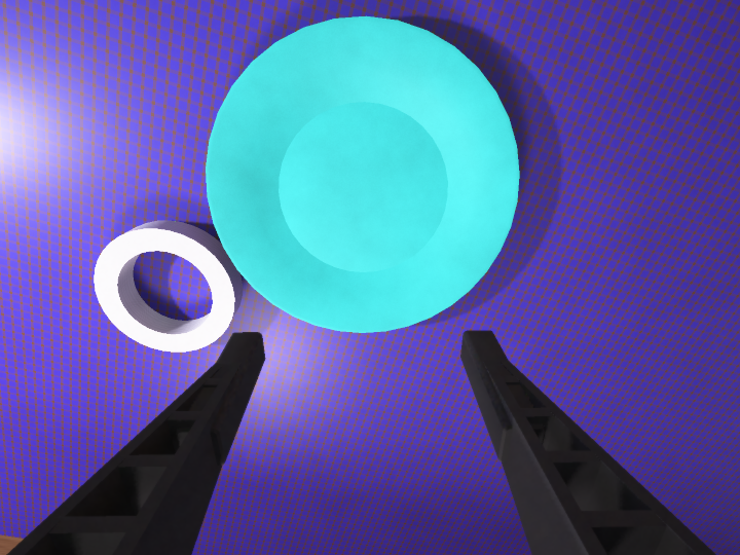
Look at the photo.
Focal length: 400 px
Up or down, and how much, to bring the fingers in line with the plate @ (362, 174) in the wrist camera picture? Jog 0.014 metres up.
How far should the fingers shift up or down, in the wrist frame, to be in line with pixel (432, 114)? A correction of 0.057 metres up.
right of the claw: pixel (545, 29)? Yes
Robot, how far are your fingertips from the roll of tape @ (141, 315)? I estimate 0.299 metres.
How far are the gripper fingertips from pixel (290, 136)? I estimate 0.227 metres.
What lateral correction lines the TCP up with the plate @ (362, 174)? It's 0.002 metres to the left.
